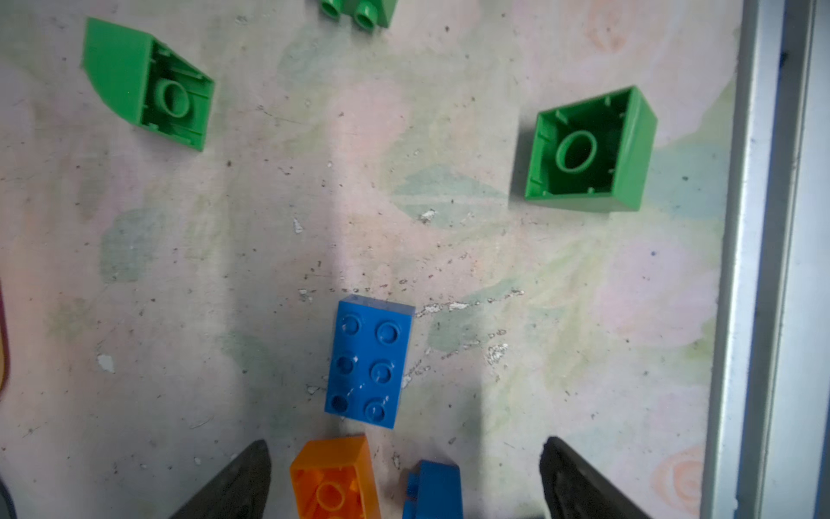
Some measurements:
**Question:** A scan reads the image's pixels row by row starting from the bottom. Which does it reach first, the green brick at 595,136 or the blue brick at 373,327?
**Answer:** The blue brick.

**Question:** Would pushing the blue brick at 373,327 toward the green brick at 595,136 send it rightward in this image?
**Answer:** Yes.

**Question:** In the camera's image, would moving the green brick at 595,136 straight to the right head it toward the blue brick at 373,327?
**Answer:** No.

